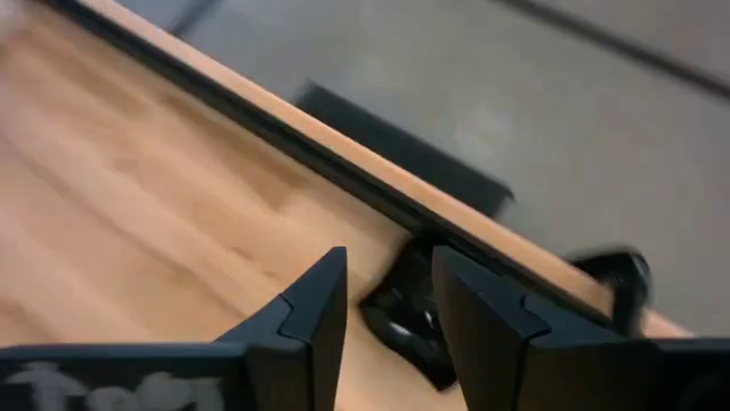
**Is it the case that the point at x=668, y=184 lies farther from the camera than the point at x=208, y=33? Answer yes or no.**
No.

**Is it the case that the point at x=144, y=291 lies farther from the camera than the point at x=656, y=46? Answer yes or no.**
No.

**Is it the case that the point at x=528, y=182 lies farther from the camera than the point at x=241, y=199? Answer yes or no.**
Yes.

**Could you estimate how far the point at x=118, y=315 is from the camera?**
11.9 inches.

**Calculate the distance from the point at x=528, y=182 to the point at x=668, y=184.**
16.6 inches.

